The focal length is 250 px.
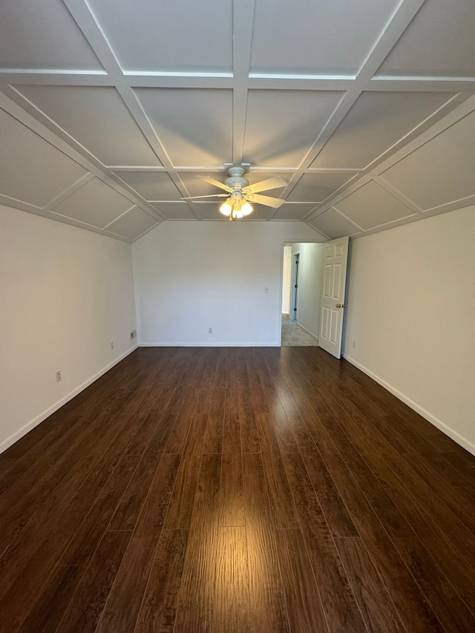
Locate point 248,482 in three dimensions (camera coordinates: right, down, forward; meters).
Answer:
(0.08, 1.21, 1.82)

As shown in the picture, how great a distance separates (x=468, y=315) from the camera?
217cm

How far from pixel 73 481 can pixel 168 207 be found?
3.43 meters

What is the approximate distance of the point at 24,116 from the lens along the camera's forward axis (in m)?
1.53

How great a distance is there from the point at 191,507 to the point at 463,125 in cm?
295

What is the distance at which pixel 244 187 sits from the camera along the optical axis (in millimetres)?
2281

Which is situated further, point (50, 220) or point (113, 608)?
point (50, 220)

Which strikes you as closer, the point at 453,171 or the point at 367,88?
the point at 367,88

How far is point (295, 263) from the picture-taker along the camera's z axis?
803 cm

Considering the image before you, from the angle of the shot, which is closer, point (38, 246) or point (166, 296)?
point (38, 246)

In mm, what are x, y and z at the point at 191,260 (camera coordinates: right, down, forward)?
(-885, -1076, 4797)

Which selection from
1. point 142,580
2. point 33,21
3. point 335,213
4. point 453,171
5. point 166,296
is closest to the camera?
point 33,21

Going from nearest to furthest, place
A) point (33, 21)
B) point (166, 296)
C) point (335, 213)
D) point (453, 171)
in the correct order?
point (33, 21) < point (453, 171) < point (335, 213) < point (166, 296)

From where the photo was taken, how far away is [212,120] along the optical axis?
65.0 inches

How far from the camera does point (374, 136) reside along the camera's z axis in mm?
1785

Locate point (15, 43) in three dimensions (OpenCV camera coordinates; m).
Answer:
(-0.99, -1.22, 1.12)

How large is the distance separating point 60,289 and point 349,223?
12.7 ft

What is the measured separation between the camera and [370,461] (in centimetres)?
204

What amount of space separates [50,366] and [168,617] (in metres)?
2.43

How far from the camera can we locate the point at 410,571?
1.29 m

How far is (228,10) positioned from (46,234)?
2544 mm

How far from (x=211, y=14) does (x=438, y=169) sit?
189 centimetres

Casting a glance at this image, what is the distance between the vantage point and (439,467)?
77.6 inches
